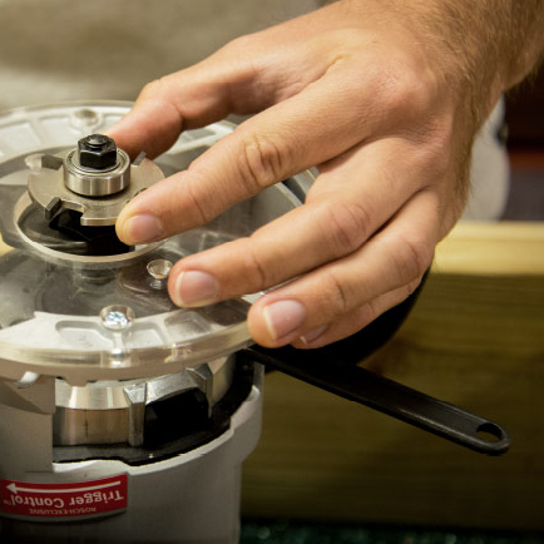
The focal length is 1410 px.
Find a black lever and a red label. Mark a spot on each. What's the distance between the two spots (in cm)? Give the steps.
Black lever: at (387, 399), depth: about 47.8 cm
Red label: at (65, 498), depth: about 49.3 cm
Difference in the image plane: about 11.5 cm
Depth difference = 49.3 - 47.8 = 1.5 cm
Total distance = sqrt(difference in the image plane^2 + depth difference^2) = sqrt(11.5^2 + 1.5^2) = 11.6 cm
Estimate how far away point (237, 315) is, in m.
0.48
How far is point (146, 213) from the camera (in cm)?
48.7
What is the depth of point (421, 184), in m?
0.52
